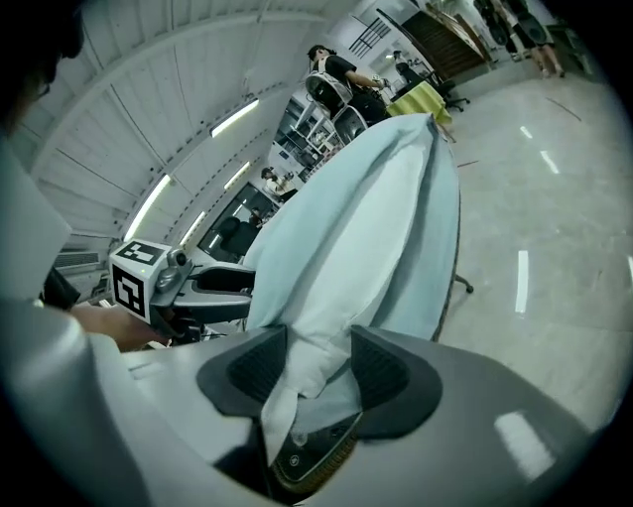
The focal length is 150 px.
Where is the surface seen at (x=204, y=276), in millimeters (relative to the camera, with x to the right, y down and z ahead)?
(-156, 32, 180)

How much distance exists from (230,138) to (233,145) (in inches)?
14.85

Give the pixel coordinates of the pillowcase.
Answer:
(366,227)

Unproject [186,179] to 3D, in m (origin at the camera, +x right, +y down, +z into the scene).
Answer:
(-2.921, -1.669, 2.503)

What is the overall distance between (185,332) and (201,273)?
0.085m

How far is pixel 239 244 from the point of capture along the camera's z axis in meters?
1.353

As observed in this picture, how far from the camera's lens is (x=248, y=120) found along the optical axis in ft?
9.259

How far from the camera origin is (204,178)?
10.415 ft

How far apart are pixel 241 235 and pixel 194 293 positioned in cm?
143.7

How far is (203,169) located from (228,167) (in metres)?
1.147

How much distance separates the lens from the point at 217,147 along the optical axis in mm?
2711

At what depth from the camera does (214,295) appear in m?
0.147

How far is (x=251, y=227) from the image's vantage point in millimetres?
1547

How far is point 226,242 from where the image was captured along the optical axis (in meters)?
1.292

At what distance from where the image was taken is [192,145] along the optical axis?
6.094ft
